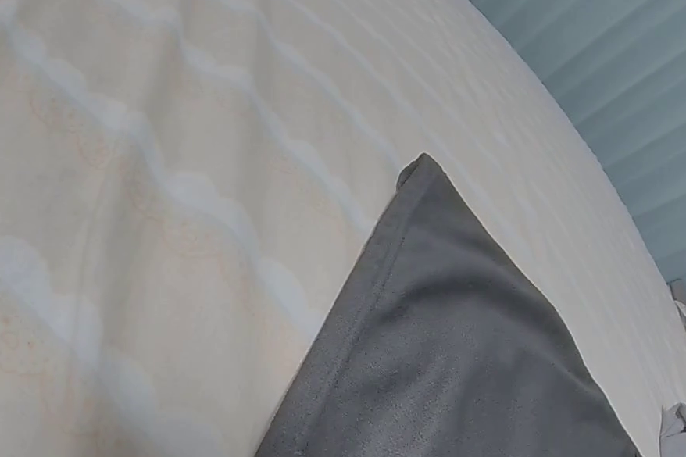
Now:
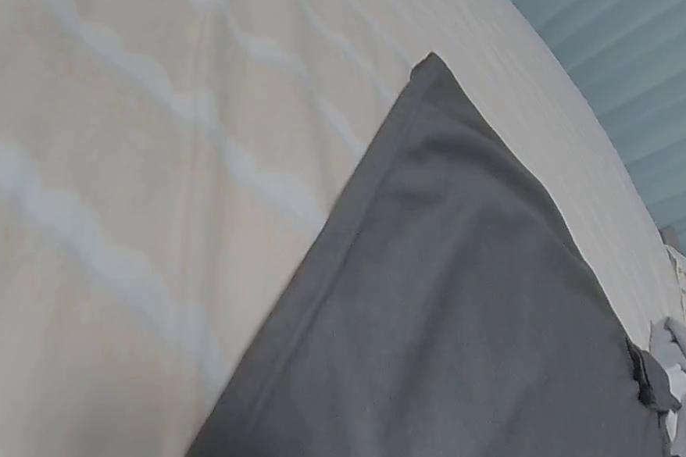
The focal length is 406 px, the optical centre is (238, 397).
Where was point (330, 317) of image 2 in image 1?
out of view
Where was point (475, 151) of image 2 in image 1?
[472, 276]
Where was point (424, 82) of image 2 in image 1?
[413, 195]
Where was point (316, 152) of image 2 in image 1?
[247, 350]
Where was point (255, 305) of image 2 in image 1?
out of view
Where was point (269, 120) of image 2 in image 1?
[185, 313]
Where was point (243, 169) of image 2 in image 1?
[138, 407]
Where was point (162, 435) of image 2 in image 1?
out of view
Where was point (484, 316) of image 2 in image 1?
out of view
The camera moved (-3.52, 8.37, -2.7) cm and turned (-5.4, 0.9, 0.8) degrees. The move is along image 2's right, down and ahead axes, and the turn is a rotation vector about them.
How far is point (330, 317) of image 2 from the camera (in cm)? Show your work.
Match in image 1: out of view, so can't triangulate
Depth by eye: about 15.4 cm
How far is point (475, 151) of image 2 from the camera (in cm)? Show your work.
Match in image 1: (472, 276)
Lens distortion: too large to triangulate
Depth by eye: about 23.7 cm
